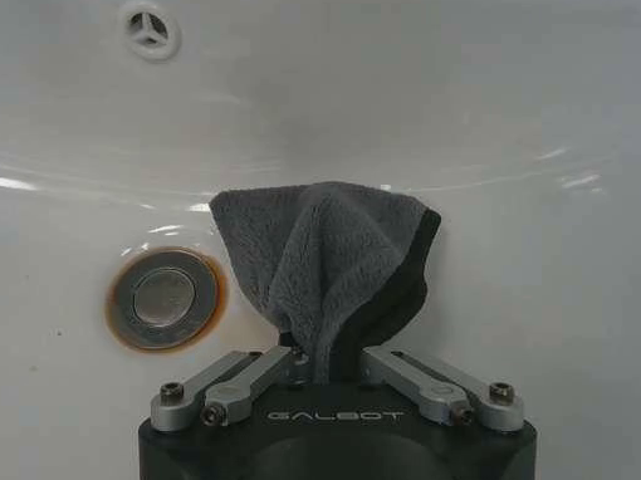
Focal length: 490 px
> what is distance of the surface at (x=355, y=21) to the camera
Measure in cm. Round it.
20 cm
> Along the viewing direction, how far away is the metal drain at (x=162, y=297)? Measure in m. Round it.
0.26 m
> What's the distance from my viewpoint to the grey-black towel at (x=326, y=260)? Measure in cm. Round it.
18 cm
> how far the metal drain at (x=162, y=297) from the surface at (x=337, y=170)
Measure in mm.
114 mm
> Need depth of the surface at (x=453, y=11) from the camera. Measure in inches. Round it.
8 in
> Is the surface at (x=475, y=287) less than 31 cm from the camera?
yes
